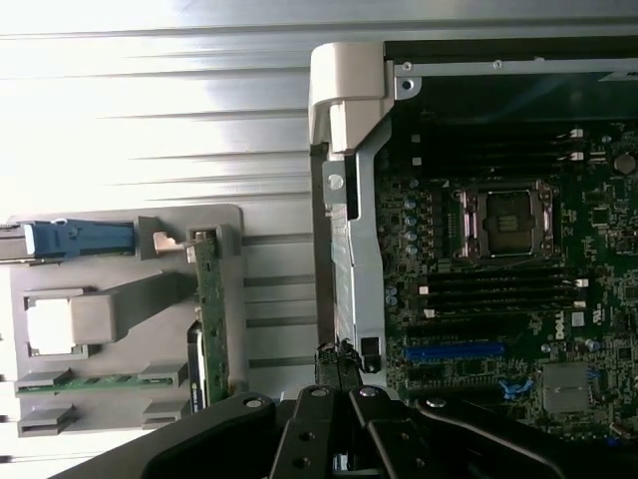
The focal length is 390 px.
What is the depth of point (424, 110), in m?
0.307
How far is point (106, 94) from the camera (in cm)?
36.7
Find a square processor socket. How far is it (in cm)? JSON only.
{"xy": [508, 217], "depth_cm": 36.2}
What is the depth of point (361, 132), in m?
0.211
